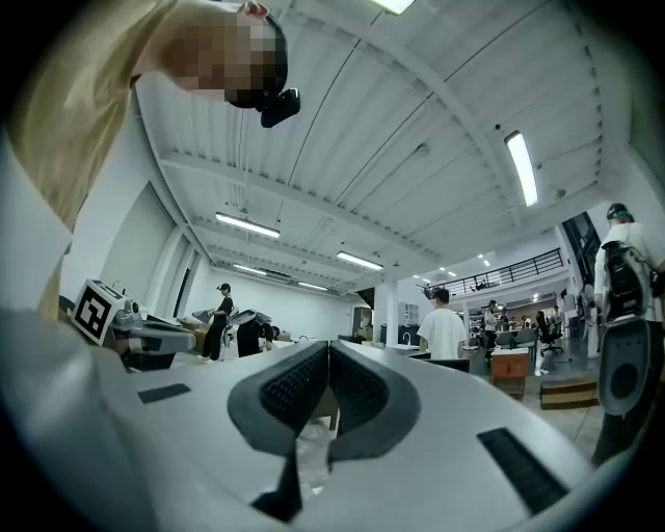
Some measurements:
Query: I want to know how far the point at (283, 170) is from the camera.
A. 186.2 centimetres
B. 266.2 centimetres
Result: A
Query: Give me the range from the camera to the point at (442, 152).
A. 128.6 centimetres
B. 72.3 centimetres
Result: A
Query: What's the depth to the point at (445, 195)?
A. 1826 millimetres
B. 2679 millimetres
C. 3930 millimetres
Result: A
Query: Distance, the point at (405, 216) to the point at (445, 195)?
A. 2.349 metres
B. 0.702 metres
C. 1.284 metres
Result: B
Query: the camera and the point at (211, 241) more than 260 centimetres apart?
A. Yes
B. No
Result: A
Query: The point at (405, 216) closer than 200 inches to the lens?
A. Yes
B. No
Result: A
